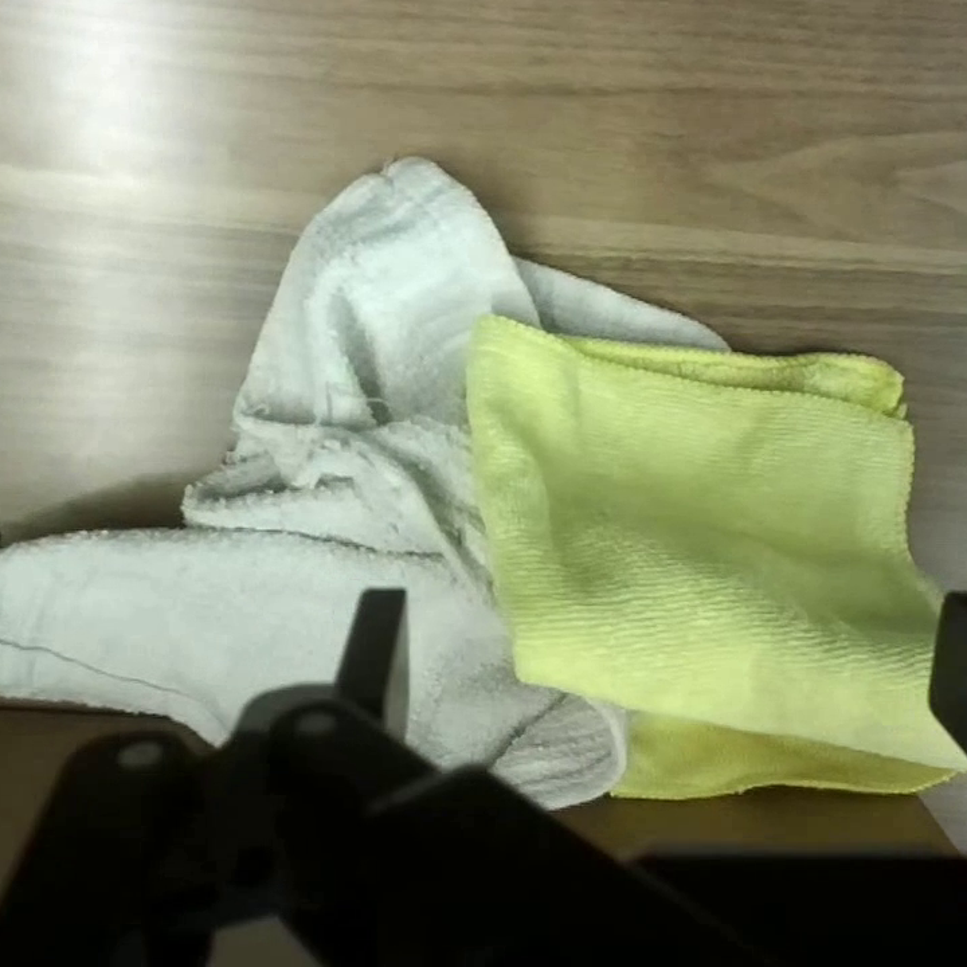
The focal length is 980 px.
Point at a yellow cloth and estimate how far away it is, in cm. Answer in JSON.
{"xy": [720, 602], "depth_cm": 25.4}
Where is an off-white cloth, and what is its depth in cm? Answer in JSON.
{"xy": [159, 622], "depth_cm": 31.8}
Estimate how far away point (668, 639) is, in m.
0.251
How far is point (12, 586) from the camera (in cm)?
31.4
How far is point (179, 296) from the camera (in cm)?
31.9
